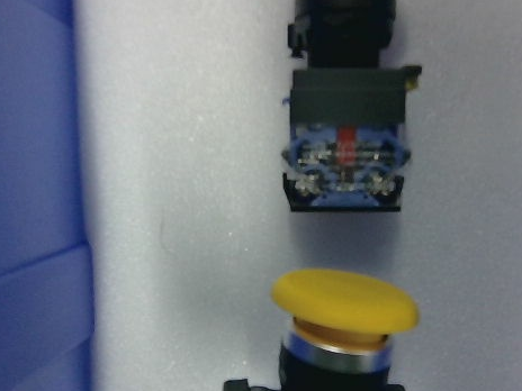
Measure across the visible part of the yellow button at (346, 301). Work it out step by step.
Physical size ≈ 4.0 cm
Edge pixels: (272, 288), (417, 314)
Size in the image = √((417 − 272)² + (314 − 288)²) = 147 px
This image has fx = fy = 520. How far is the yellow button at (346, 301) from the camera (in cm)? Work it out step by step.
Depth = focal length × physical size ÷ size in the image = 520 × 4.0 ÷ 147 = 14.1 cm
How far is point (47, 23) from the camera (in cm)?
16.0
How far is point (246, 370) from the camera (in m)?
0.192
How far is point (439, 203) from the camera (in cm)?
18.3
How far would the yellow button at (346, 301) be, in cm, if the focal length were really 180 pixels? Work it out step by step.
Depth = focal length × physical size ÷ size in the image = 180 × 4.0 ÷ 147 = 4.9 cm
